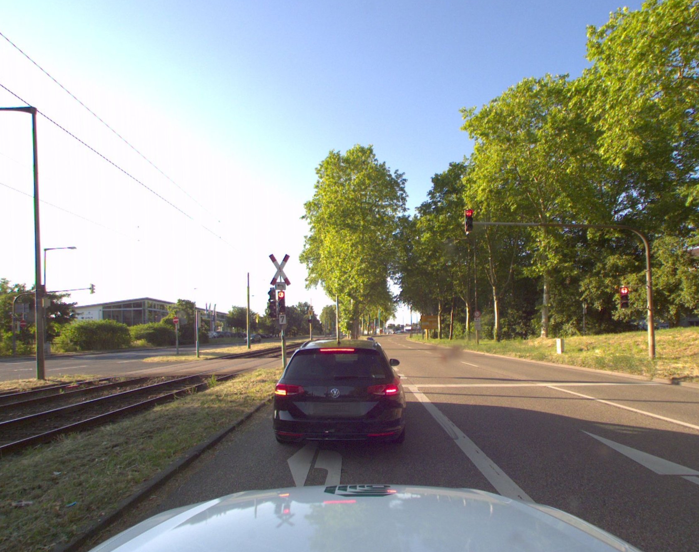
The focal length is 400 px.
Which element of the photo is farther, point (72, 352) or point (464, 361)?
point (72, 352)

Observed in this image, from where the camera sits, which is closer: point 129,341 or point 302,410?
point 302,410

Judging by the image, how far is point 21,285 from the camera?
126 ft

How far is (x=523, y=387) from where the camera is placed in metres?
10.9

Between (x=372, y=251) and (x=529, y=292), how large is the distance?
2768 centimetres

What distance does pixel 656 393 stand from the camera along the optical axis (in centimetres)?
945

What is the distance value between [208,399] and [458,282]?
49840mm

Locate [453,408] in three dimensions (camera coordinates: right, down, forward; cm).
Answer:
(211, 266, 787)

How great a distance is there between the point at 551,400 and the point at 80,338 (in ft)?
167

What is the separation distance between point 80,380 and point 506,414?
50.3ft

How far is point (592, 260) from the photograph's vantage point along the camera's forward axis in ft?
113

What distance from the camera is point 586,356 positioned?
59.6 feet

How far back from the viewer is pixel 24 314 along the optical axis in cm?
3640

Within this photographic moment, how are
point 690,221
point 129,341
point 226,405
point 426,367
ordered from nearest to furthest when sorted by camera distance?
1. point 226,405
2. point 426,367
3. point 690,221
4. point 129,341

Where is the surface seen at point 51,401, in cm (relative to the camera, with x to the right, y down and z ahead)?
(-786, 329, 1034)

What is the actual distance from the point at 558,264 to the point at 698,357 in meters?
16.2

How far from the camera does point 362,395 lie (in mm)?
4658

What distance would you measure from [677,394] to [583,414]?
4.15 m

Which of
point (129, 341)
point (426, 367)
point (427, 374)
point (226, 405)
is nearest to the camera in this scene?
point (226, 405)

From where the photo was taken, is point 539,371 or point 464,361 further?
point 464,361

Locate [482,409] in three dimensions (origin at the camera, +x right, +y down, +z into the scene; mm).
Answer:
(2663, 2617, 7725)

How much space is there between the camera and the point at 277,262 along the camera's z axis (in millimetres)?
15915

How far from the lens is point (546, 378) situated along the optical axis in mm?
13086
